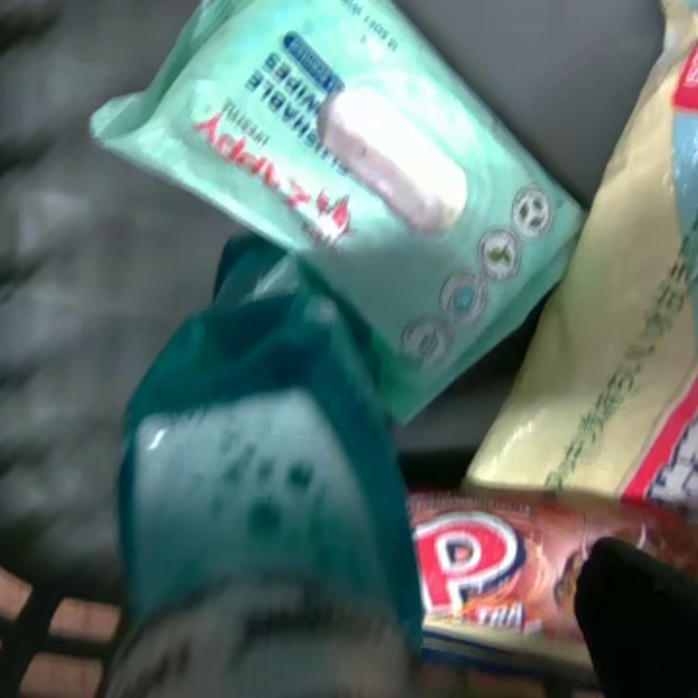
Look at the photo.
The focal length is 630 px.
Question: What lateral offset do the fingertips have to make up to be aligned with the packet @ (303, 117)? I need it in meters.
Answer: Right 0.008 m

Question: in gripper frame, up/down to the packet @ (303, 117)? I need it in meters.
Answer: Up 0.056 m

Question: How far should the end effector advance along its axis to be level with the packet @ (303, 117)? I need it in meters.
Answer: Approximately 0.093 m

